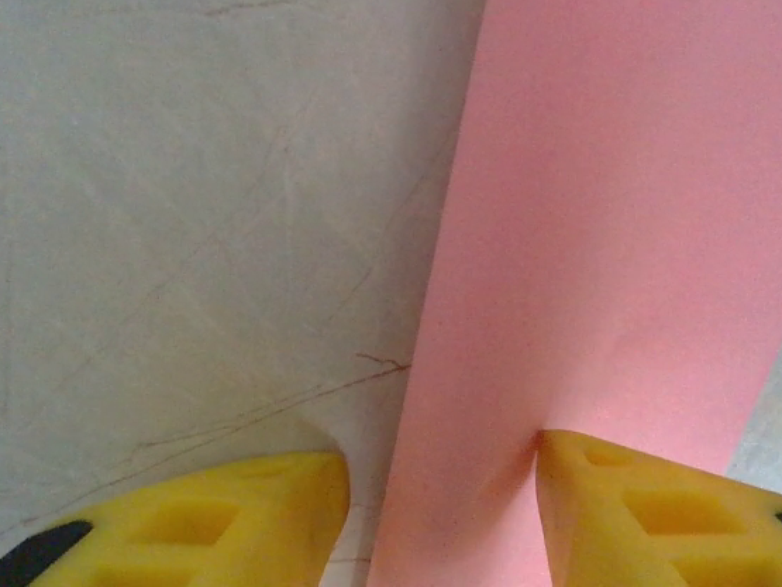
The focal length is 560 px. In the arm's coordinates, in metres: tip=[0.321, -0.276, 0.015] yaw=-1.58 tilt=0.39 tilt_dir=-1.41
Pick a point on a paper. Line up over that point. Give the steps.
Paper: at (657, 191)
Going straight down, the gripper lands at: (427, 459)
Gap right in the image ≈ 0.038 m
Gap up in the image ≈ 0.043 m
Image right, in the arm's axes = (cos(yaw), sin(yaw)) = (cos(-1.58), sin(-1.58)) = (-0.009, -1.000)
Image up, in the arm's axes = (-sin(yaw), cos(yaw)) = (1.000, -0.009)
Move = gap right × image right + gap up × image up = 0.038 × (-0.009, -1.000) + 0.043 × (1.000, -0.009) = (0.043, -0.038) m
Target = tip + move = (0.321, -0.276) + (0.043, -0.038) = (0.364, -0.314) m
Distance to move = √(0.043² + (-0.038)²) = 0.057 m
Lined up already (within 0.02 m)? 0.057 ≥ 0.02, so no
